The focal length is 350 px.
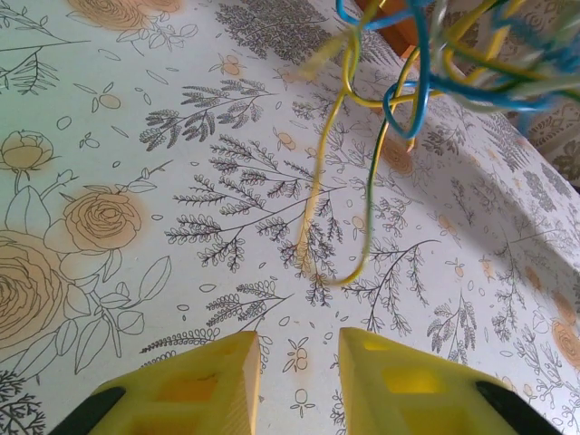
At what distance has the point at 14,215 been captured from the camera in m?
0.121

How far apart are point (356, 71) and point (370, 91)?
0.027m

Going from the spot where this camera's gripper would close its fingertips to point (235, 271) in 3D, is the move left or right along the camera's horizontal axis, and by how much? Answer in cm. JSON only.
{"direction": "left", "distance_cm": 2.7}

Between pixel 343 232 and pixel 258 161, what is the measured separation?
6.3 centimetres

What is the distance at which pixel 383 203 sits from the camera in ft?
0.791

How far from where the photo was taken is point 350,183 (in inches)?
9.16

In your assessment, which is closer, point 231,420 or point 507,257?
point 231,420

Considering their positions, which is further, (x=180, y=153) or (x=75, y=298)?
(x=180, y=153)

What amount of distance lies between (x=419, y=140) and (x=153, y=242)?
0.866 feet

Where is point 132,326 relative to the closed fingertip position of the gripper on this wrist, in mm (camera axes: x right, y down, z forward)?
(-58, 4, 29)

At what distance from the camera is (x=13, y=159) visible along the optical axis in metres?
0.131

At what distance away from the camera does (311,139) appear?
0.775 ft

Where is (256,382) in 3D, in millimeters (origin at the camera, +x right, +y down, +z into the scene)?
(-9, 43, 91)

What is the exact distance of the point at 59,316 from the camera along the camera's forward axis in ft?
0.371

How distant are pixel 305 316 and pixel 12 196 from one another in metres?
0.124

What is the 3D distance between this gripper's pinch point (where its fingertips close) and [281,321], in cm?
6.2

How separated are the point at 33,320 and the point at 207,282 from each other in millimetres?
59

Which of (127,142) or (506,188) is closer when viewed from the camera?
(127,142)

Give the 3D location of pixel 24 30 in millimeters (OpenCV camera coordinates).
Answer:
(-125, -87, 163)

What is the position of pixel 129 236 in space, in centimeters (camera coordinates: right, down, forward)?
(-6.5, 0.7, 13.9)

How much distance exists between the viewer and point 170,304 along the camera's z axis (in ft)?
0.437

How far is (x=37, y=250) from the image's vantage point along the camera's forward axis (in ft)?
0.392

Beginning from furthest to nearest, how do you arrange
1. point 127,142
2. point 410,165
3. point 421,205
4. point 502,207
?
point 502,207
point 410,165
point 421,205
point 127,142

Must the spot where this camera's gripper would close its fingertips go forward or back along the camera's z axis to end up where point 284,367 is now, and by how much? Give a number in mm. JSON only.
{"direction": "forward", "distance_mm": 50}

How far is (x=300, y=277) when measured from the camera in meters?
0.172

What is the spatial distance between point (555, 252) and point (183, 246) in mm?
375

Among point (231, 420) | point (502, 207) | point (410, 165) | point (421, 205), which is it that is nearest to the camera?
point (231, 420)
